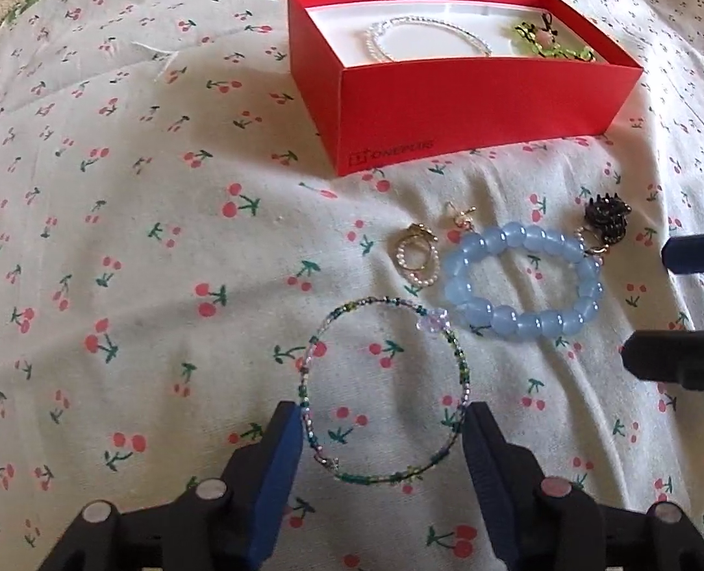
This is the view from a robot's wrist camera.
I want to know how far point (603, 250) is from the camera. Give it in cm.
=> 17.3cm
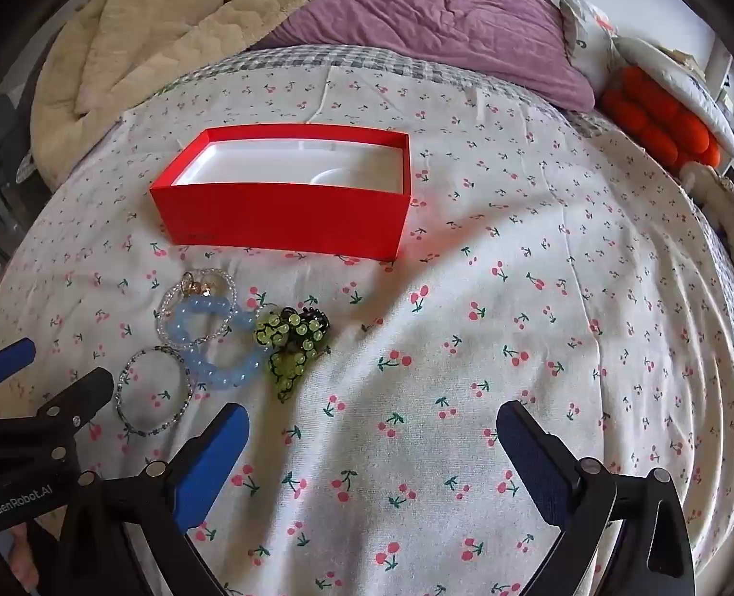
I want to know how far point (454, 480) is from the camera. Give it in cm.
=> 12.9cm
